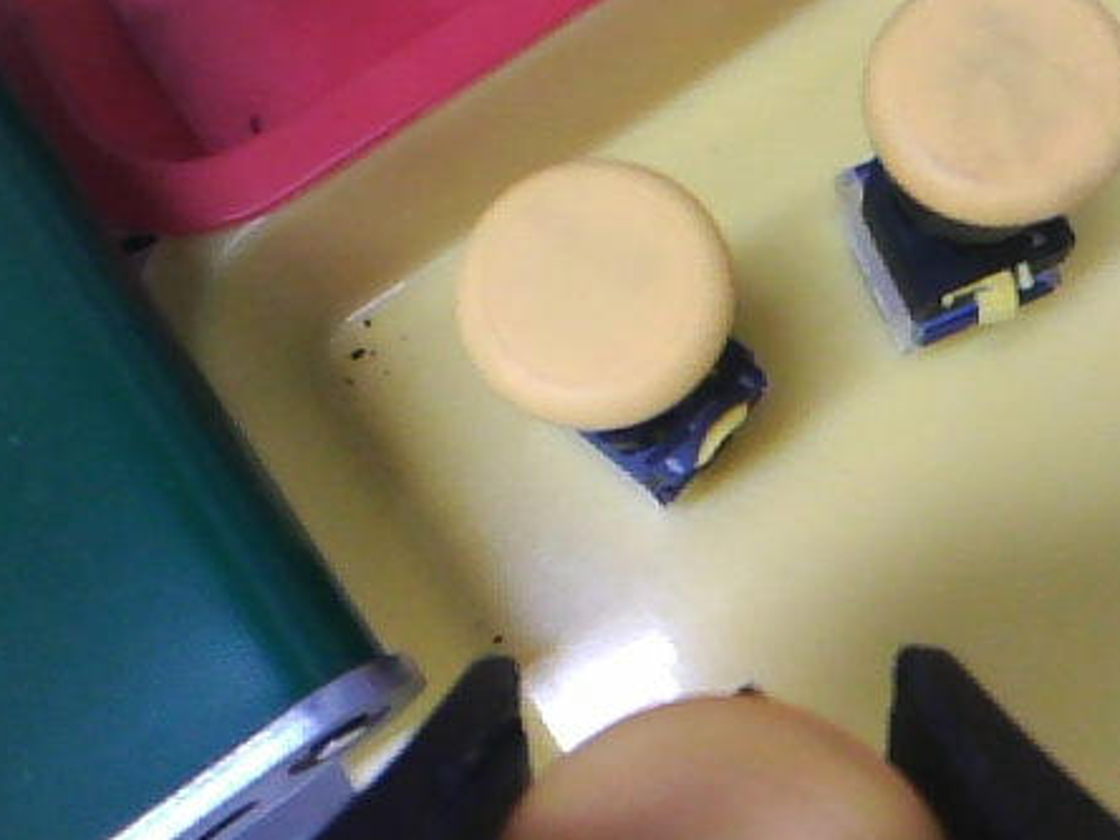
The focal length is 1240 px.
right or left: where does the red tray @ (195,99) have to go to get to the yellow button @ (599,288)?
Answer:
Right
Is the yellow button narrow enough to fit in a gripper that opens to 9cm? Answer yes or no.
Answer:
Yes
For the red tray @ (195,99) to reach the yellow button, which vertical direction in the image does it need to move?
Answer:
Down
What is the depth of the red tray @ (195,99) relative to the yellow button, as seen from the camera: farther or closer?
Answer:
Farther
